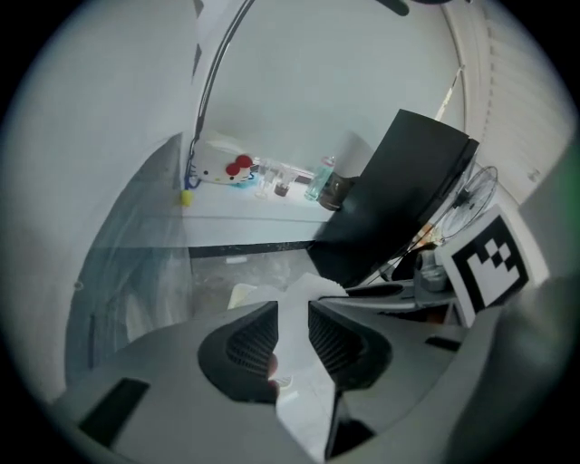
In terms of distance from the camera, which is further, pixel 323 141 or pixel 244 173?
pixel 323 141

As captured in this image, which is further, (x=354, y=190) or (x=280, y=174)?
(x=354, y=190)

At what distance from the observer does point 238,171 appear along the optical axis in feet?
1.54

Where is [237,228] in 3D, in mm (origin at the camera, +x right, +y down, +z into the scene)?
(-258, -23, 622)

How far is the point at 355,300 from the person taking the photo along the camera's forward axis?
11.5cm

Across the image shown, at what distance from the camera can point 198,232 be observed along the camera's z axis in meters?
0.53

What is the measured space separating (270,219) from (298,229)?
0.22 m

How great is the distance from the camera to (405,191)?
46.9cm

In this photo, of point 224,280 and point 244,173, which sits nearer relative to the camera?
point 244,173

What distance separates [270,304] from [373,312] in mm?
84

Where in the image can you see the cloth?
(304, 362)

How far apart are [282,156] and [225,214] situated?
0.42 metres

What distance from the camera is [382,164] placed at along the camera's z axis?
54.7 centimetres

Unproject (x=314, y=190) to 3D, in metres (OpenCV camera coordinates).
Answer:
(0.126, -0.239, 0.735)

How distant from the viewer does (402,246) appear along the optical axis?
0.49 m

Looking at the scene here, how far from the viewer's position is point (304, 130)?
0.59 m

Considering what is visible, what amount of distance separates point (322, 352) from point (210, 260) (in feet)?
2.45

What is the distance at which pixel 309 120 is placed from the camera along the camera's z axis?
0.56 metres
